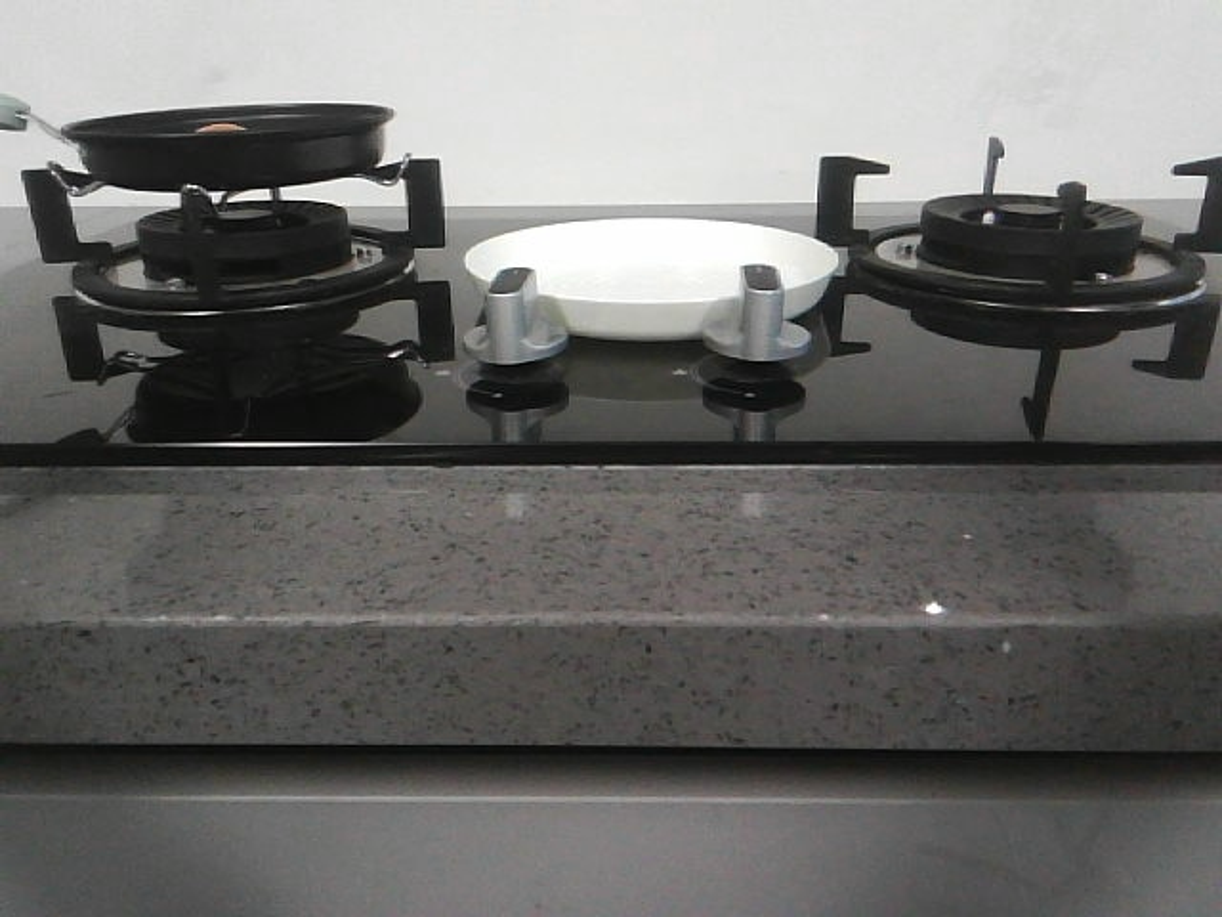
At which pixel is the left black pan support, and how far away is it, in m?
(382, 285), 0.493 m
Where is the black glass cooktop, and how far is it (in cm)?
(440, 371), 84.2 cm
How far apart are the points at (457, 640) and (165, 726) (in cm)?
8.3
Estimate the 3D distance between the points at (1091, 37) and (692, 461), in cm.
64.3
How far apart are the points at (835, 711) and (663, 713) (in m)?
0.04
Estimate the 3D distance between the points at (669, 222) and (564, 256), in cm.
6.7
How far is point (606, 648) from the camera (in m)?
0.23
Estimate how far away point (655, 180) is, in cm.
77.7
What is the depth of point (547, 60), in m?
0.75
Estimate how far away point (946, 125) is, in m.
0.76
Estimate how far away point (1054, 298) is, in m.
0.44
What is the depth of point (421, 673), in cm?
23.9
